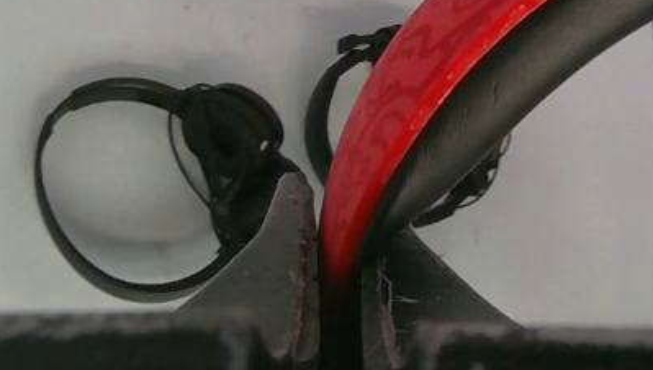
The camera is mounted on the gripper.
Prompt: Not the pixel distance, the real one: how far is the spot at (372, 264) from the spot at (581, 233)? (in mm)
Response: Roughly 654 mm in a straight line.

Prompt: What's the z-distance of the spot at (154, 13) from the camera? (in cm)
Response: Looks like 53.5 cm.

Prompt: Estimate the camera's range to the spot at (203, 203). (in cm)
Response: Somewhere near 52.6 cm.

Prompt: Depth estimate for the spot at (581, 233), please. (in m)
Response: The depth is 0.702 m.

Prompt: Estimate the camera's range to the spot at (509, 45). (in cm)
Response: Approximately 8.9 cm.

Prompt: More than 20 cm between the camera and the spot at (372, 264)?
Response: no

